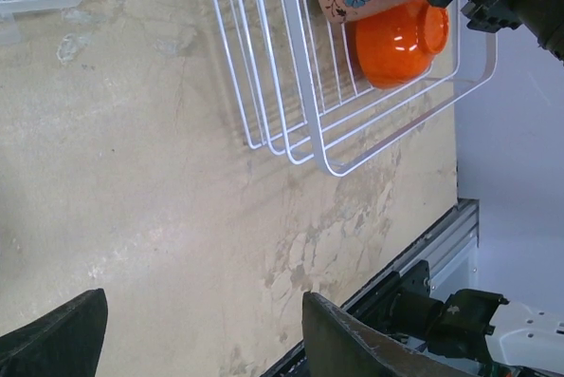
how much further does the gripper need to advance to be level with the orange bowl at <400, 37>
(in cm) Tell me briefly.
33.8 centimetres or so.

how much distance between gripper fingers and the rack at <334, 133>
(in cm) Tell me briefly.
37.8 centimetres in a straight line.

How far to the side of the end effector does the orange bowl at <400, 37> lie? (in cm) Tell me briefly.
I'd say 18.7 centimetres right.

